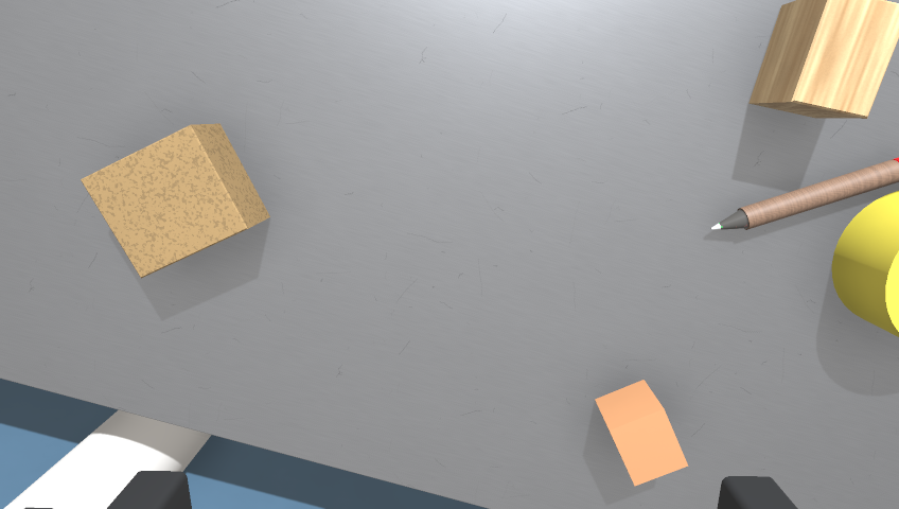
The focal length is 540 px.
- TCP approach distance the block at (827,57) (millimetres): 218
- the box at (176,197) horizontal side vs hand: left
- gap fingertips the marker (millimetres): 337
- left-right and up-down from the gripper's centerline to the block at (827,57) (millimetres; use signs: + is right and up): 200, 101
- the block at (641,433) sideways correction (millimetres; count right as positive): 124
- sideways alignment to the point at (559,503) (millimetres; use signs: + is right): 82
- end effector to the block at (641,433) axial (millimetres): 222
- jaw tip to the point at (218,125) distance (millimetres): 312
